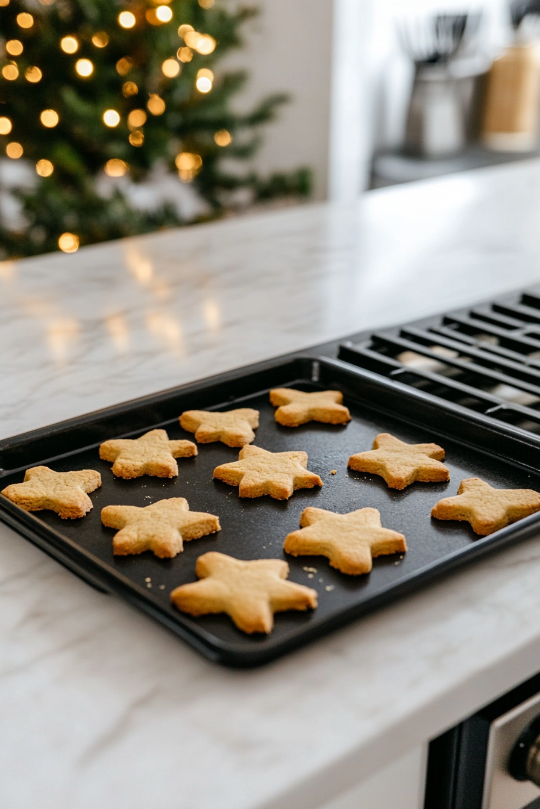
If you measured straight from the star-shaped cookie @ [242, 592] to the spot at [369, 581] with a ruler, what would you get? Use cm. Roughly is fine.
7 cm
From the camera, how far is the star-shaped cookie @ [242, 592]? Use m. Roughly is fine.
0.67 m
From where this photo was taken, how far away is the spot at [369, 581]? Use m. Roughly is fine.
0.70 m
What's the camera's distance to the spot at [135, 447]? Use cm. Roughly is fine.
84 cm
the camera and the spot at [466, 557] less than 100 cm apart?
Yes
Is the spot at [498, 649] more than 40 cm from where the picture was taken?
Yes
